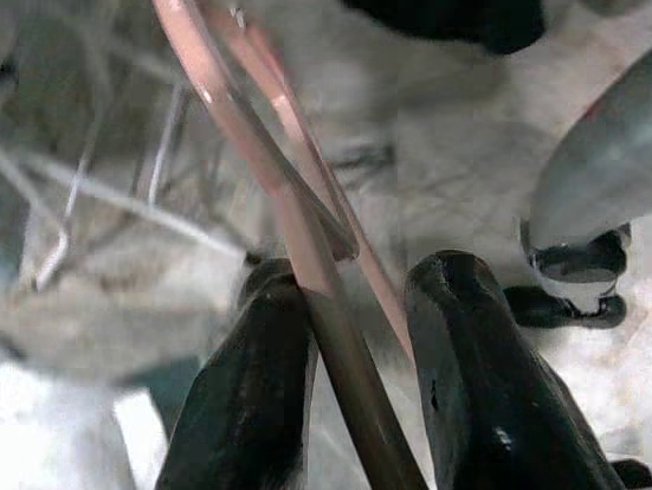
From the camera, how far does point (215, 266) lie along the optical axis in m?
1.009

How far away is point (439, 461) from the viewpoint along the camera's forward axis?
6.9cm

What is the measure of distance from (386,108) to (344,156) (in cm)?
14.3

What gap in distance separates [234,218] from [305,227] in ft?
3.195

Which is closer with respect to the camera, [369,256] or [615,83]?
[369,256]

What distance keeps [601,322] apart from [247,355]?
82.2cm

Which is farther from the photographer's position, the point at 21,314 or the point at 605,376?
the point at 21,314

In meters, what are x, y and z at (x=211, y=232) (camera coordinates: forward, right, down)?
(1.047, -0.251, -0.027)

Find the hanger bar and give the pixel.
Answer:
(299, 243)

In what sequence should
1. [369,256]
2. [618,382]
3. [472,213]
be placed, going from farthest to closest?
[472,213]
[618,382]
[369,256]

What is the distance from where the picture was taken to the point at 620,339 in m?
0.745

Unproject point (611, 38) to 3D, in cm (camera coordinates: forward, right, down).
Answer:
(95.5, 56.7, -41.1)

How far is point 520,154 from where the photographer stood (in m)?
0.913

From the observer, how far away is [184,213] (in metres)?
1.090

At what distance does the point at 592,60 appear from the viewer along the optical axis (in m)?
0.947

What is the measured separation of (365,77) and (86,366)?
0.877 meters

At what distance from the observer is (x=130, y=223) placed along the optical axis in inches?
44.39

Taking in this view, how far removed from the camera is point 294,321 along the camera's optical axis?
7.3cm
